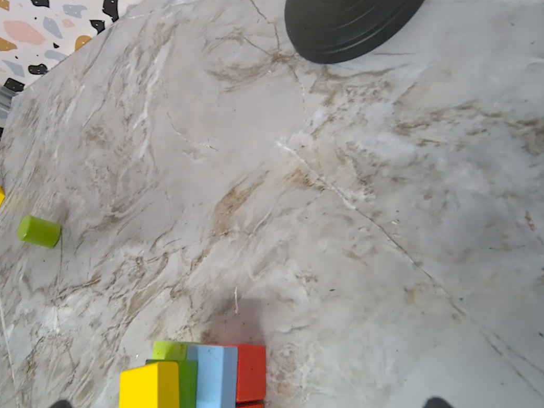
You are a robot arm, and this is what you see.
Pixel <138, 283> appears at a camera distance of 12 inches.
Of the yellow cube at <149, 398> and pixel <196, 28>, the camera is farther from pixel <196, 28>.
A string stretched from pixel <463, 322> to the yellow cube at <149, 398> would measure 6 inches.
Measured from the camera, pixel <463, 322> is 7 inches away.
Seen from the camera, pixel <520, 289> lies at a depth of 7 inches.
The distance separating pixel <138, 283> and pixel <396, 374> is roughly 9 inches.
